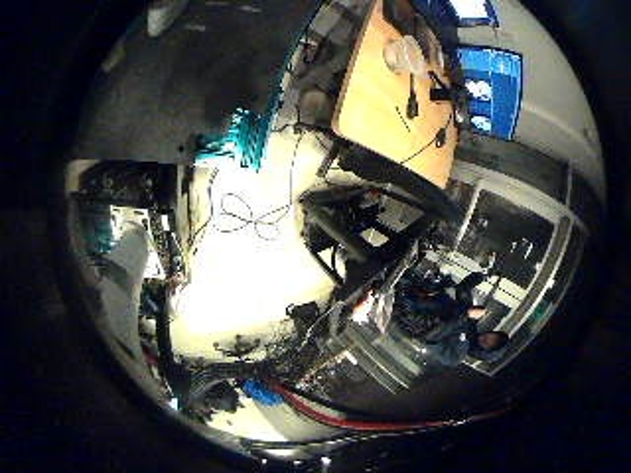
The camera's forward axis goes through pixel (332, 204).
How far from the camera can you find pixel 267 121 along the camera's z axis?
0.698 ft

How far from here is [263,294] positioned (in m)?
1.288

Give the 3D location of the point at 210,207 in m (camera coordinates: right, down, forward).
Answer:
(-0.854, 0.059, 0.811)

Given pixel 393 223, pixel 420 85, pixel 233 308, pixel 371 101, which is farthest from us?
pixel 393 223

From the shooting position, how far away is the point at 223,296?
101.0cm

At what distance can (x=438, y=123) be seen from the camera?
26.40 inches

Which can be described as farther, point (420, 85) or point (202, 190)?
point (202, 190)

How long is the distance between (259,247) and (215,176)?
66.9 centimetres

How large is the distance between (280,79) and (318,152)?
3.372 ft

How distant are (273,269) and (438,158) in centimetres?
164.7

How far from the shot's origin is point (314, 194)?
1295 mm

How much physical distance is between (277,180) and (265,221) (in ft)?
1.124

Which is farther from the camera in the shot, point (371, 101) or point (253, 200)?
point (253, 200)

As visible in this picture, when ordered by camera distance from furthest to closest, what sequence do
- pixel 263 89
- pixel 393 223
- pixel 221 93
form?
pixel 393 223 > pixel 263 89 > pixel 221 93

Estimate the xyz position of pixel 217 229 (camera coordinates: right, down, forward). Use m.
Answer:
(-0.841, 0.218, 0.867)

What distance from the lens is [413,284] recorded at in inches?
30.25

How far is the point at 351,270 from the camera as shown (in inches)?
20.15

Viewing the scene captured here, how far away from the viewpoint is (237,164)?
0.700 feet

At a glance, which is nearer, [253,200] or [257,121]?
[257,121]

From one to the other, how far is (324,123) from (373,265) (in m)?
1.067

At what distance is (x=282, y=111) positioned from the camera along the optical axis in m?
0.886

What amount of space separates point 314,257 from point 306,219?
300 mm

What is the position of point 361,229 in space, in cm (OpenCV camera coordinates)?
(27.3, 30.9, 147.0)
